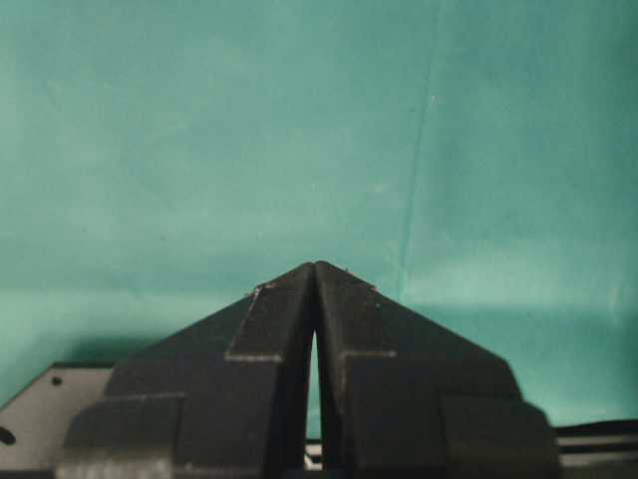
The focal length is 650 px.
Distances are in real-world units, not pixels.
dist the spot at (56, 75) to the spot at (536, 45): 248 millimeters
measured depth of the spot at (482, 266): 377 millimeters
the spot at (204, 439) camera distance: 72 millimeters
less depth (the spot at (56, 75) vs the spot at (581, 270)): the spot at (56, 75)
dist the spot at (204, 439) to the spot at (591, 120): 352 millimeters
